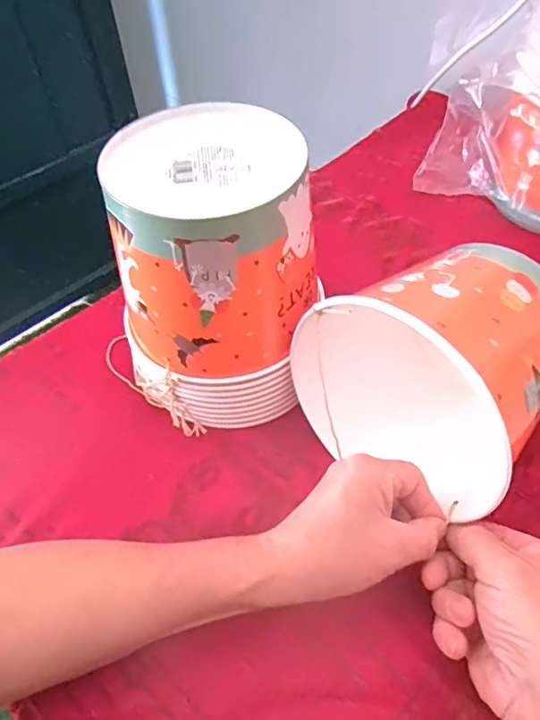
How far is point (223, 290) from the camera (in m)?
0.325
